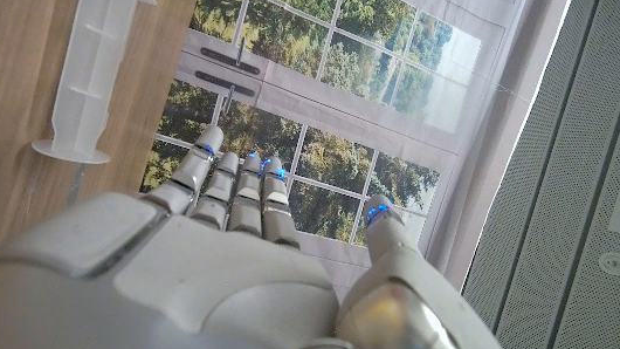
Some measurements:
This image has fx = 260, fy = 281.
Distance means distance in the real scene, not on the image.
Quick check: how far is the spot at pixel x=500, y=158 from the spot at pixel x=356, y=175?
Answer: Roughly 409mm.
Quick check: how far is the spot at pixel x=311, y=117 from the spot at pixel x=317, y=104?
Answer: Roughly 31mm.
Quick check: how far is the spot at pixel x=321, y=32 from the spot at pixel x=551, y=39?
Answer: Roughly 631mm.
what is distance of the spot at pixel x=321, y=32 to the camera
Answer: Roughly 596mm.
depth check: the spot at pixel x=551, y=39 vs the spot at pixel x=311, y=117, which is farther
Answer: The spot at pixel x=551, y=39.
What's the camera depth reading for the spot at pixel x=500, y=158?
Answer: Roughly 754mm.
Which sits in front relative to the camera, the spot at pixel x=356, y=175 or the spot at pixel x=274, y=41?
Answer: The spot at pixel x=274, y=41.
